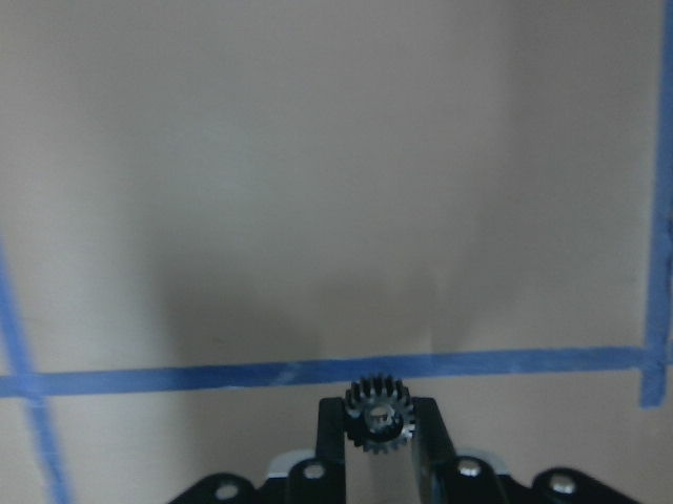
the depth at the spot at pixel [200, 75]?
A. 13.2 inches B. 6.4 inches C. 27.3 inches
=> B
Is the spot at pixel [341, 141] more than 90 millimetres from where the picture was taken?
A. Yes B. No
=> A
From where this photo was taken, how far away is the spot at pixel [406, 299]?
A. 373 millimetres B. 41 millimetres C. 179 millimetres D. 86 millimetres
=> C
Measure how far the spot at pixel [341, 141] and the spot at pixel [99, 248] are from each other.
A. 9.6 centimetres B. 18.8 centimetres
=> A
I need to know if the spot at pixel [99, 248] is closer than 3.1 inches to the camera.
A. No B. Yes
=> A
